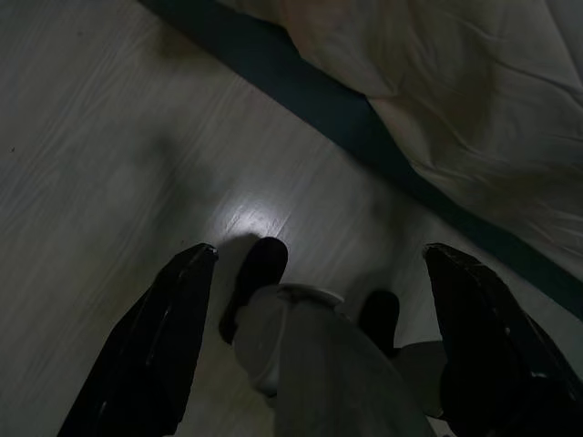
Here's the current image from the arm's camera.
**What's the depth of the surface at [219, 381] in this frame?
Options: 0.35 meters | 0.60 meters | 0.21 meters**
0.60 meters

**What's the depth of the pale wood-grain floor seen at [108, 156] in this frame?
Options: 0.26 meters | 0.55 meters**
0.55 meters

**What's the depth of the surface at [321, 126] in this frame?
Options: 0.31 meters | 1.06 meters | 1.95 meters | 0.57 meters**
0.57 meters

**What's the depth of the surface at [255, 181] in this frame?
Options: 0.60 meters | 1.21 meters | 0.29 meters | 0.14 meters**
0.60 meters

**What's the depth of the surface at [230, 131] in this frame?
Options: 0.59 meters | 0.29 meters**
0.59 meters

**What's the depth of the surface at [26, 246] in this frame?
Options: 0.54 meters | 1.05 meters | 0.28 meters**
0.54 meters

